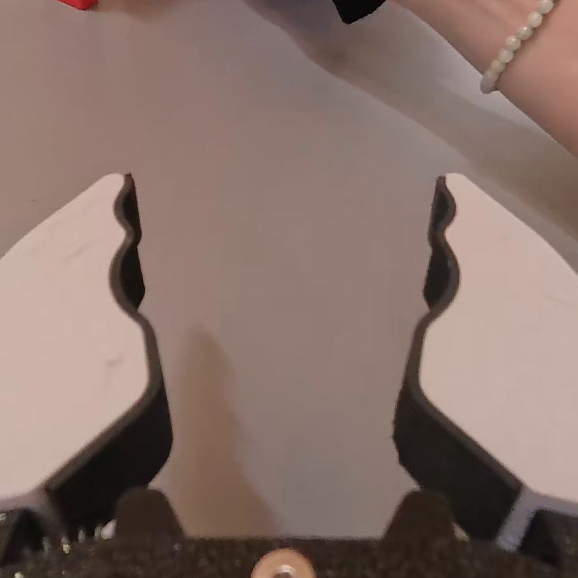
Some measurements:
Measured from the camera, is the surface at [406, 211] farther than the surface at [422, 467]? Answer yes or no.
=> Yes
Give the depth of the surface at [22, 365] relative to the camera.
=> 7.7 centimetres
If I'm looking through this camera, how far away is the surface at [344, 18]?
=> 28.8 centimetres
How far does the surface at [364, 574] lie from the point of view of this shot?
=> 5.4 centimetres
